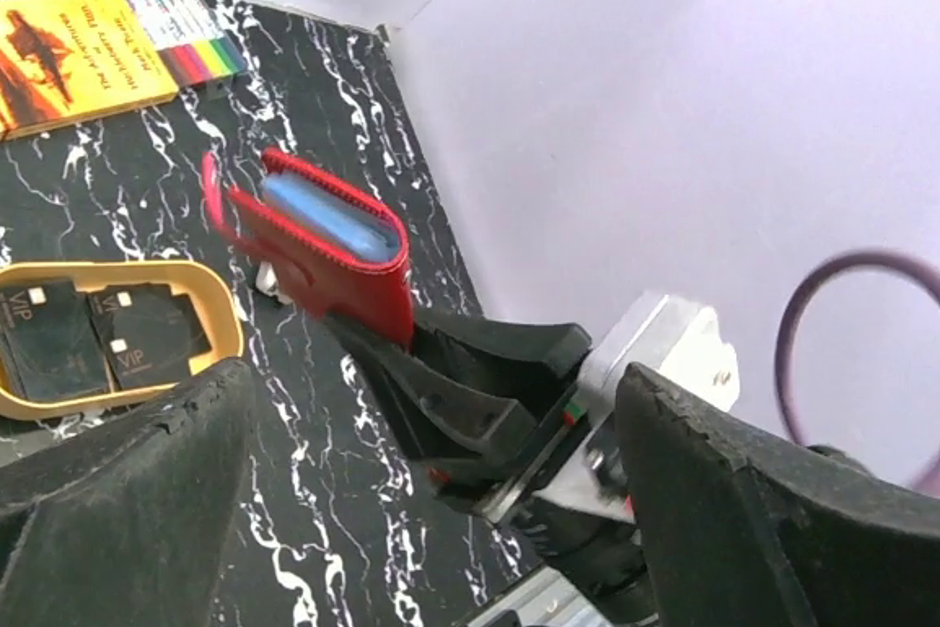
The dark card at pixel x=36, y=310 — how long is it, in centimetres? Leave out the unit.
8.6
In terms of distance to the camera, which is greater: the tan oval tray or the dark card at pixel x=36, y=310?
tan oval tray
